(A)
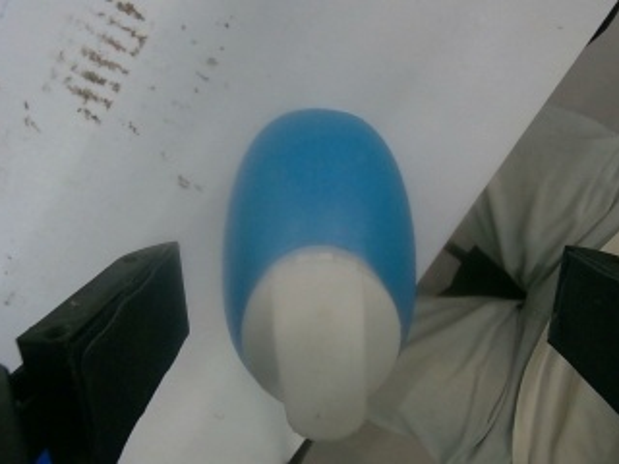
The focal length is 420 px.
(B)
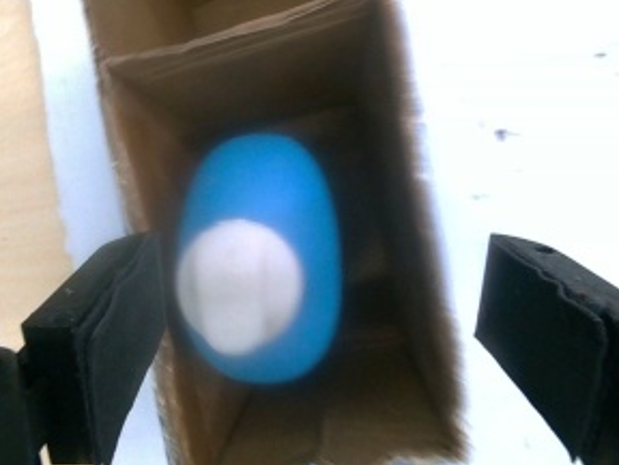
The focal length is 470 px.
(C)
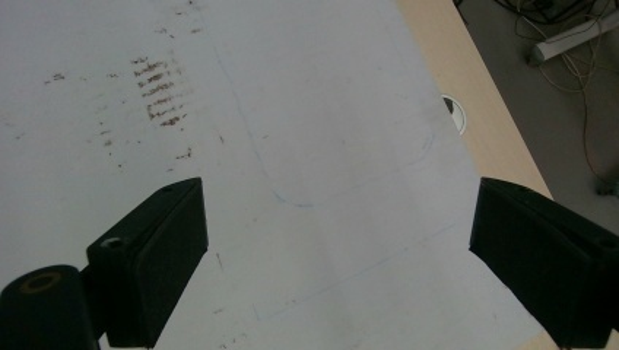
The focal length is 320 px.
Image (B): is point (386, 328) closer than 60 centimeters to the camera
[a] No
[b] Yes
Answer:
b
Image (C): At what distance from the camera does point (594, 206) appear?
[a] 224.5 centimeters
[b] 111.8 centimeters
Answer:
b
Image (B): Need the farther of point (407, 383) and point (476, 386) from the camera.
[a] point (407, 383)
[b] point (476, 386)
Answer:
b
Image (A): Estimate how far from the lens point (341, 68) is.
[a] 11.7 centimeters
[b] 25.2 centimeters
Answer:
b
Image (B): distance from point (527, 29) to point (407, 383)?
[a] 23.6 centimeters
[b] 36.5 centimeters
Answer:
a
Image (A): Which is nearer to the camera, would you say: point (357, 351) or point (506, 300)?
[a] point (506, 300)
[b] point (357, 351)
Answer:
b
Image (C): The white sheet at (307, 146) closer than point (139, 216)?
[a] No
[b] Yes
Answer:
a
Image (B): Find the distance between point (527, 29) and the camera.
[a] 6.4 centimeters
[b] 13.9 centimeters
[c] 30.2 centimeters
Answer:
c
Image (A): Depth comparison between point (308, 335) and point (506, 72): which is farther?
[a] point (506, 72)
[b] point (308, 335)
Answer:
a
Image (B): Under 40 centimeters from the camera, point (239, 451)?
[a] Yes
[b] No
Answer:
a
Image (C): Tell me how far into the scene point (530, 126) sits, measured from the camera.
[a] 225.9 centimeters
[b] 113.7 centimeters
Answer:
b
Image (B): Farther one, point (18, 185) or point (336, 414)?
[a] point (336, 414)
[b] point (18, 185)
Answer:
b
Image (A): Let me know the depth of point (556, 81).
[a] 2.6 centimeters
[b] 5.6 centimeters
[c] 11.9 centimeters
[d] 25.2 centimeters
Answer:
d
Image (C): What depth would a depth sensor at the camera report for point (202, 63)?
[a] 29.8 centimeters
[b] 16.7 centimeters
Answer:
a
